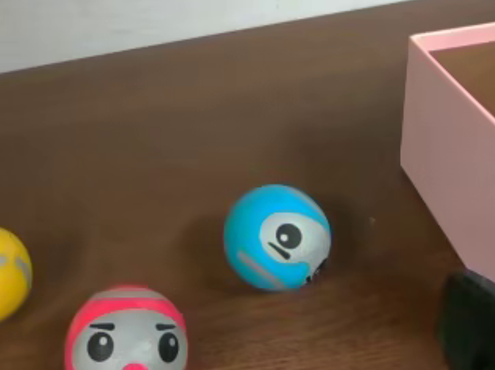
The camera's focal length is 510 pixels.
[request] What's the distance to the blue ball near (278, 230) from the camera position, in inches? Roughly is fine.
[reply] 10 in or so.
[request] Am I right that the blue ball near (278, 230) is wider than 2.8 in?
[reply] Nope.
